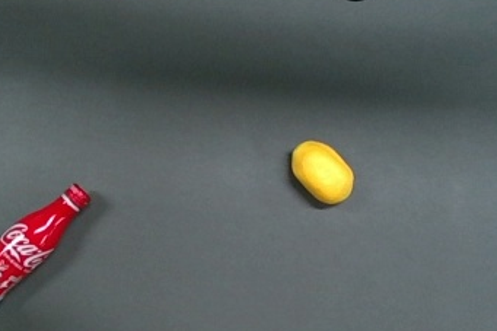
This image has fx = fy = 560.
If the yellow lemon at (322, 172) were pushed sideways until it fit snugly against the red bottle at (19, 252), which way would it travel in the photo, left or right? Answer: left
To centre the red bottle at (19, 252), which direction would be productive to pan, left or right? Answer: left
